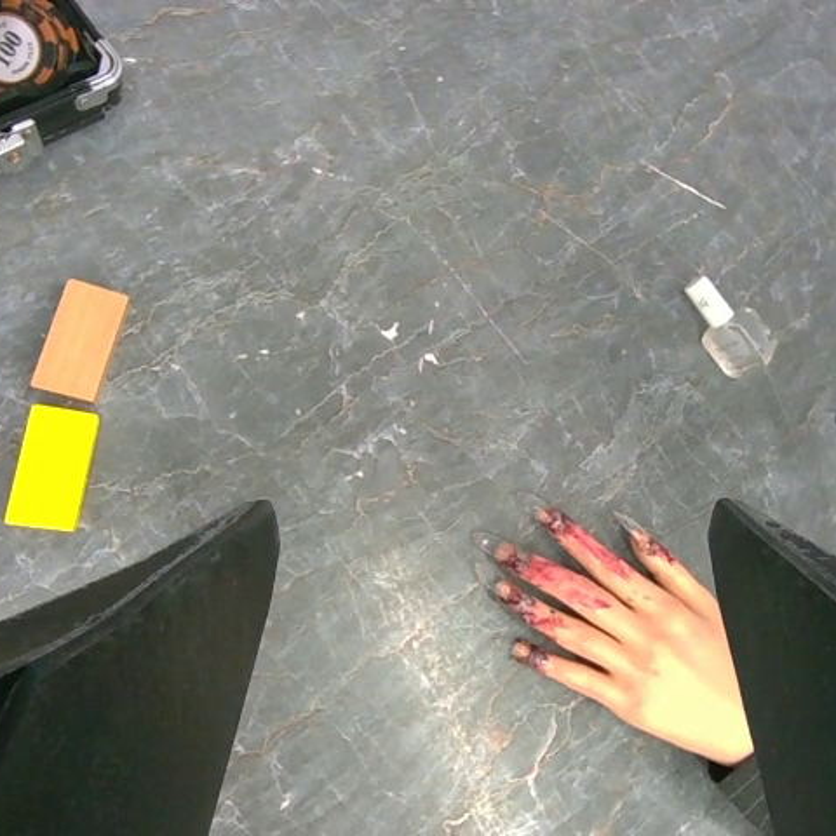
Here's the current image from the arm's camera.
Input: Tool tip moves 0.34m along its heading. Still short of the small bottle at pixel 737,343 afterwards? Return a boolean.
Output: False
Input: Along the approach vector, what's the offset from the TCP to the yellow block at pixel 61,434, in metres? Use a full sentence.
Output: Along the tool axis, the yellow block at pixel 61,434 sits beyond the tool tip by 0.114m.
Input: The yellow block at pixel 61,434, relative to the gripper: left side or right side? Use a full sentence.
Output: From the hand's current position, the yellow block at pixel 61,434 is to the left.
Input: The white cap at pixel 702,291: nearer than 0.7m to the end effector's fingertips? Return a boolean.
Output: True
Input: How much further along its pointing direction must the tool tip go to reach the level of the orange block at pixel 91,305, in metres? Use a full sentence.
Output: Measured along the approach axis, the fingertips are short of the orange block at pixel 91,305 by 0.164m.
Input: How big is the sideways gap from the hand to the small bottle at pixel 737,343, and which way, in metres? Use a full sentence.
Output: In the left-right direction, the small bottle at pixel 737,343 is displaced from the claw by 0.157m right.
